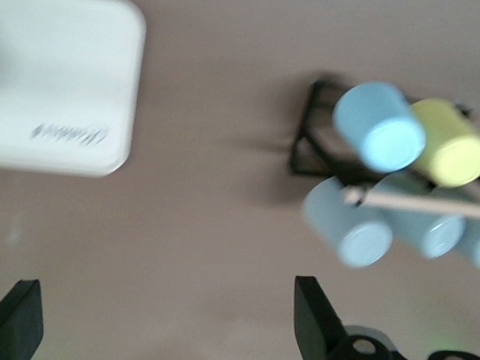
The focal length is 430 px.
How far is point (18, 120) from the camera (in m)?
0.519
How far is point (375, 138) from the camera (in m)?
0.408
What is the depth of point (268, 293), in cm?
68.1
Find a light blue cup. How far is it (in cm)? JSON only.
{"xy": [374, 119], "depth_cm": 41.5}
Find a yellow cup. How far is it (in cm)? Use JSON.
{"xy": [455, 157], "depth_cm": 42.1}
